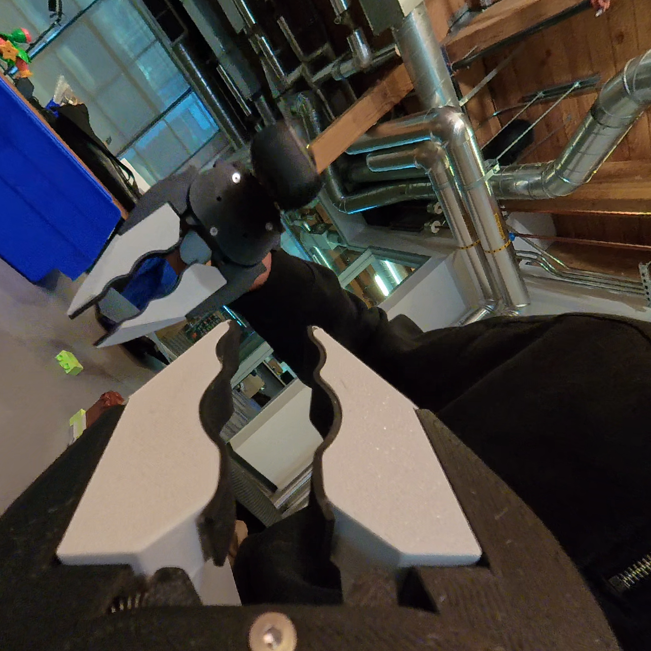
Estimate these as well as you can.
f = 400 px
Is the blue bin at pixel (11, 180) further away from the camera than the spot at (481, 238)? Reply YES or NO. NO
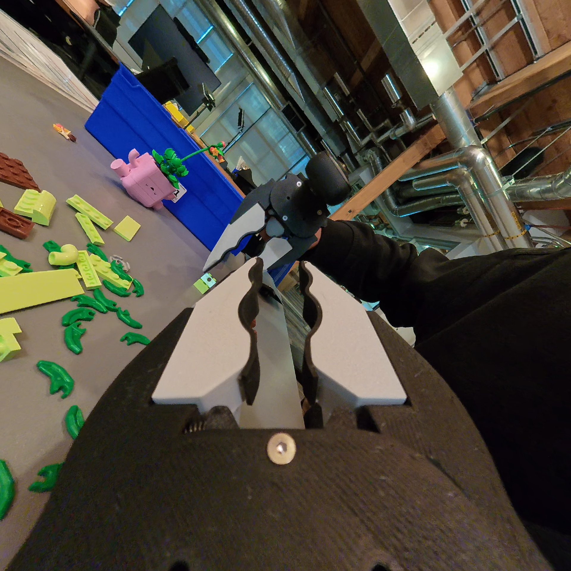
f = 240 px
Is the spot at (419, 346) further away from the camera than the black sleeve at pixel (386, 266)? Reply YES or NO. NO
